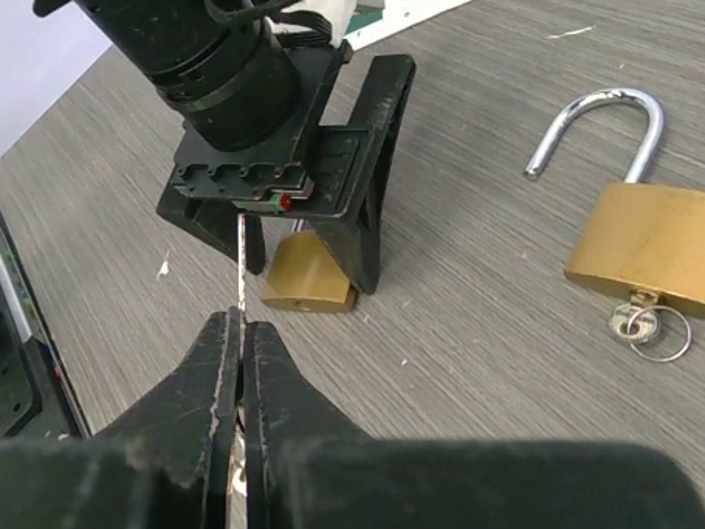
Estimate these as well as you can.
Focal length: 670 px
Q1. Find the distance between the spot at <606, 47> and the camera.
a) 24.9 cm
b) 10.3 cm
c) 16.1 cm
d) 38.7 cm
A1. d

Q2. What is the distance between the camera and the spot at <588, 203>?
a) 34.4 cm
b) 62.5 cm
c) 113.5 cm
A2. a

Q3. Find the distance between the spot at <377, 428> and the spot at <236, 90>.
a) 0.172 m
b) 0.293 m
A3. a

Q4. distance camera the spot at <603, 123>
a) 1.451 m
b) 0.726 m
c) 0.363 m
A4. c

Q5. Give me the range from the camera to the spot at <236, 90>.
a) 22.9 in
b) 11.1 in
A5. b

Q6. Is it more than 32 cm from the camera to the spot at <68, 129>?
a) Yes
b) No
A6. a

